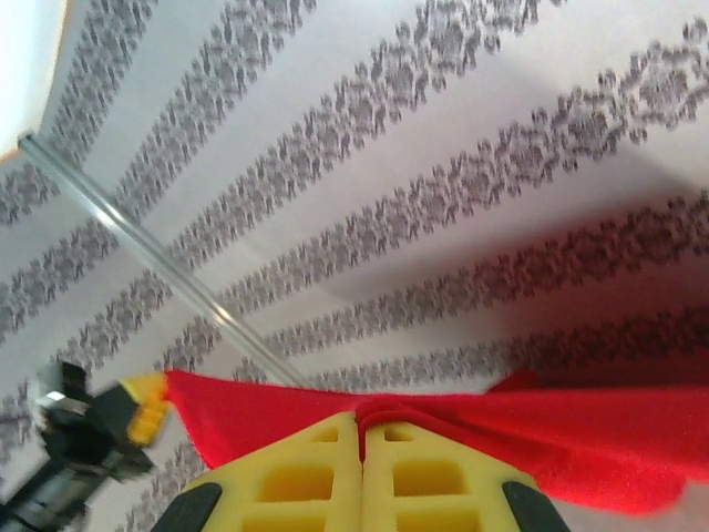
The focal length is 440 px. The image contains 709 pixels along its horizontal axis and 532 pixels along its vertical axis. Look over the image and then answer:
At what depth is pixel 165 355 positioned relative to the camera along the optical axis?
0.830 m

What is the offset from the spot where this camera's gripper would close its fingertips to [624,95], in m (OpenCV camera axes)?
(0.219, -0.178, 0.258)

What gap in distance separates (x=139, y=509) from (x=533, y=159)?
0.813m

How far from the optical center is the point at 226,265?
0.800m

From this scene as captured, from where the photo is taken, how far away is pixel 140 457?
0.409m

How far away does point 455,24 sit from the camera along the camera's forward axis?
0.372 meters

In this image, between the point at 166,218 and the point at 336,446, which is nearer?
the point at 336,446

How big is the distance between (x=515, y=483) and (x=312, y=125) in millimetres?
496

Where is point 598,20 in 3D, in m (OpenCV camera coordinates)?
(0.185, -0.189, 0.326)

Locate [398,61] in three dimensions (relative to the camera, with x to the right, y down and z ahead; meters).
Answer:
(0.042, -0.200, 0.416)

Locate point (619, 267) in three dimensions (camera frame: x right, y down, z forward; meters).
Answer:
(0.281, -0.003, 0.458)

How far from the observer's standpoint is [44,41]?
0.588 meters

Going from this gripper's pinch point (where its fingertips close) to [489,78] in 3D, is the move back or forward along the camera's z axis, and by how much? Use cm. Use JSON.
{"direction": "forward", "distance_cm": 29.6}

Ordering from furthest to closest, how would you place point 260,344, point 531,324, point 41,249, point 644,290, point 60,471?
point 260,344 → point 41,249 → point 531,324 → point 644,290 → point 60,471

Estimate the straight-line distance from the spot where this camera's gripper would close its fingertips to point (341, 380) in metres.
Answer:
0.845

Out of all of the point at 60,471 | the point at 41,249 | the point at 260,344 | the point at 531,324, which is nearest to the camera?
the point at 60,471

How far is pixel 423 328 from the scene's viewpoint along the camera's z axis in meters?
0.679

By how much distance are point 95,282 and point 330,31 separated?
2.049 feet

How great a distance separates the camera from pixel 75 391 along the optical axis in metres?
0.422

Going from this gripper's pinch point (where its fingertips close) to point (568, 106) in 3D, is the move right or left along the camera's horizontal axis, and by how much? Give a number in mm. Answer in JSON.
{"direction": "right", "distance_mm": 186}

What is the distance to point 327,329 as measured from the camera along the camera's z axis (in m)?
0.802

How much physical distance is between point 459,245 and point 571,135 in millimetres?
184

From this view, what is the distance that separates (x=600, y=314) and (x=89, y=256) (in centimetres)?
82.3

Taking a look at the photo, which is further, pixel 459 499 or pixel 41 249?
pixel 41 249

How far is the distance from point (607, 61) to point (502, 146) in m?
0.111

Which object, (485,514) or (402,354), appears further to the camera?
(402,354)

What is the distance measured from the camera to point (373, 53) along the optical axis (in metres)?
0.421
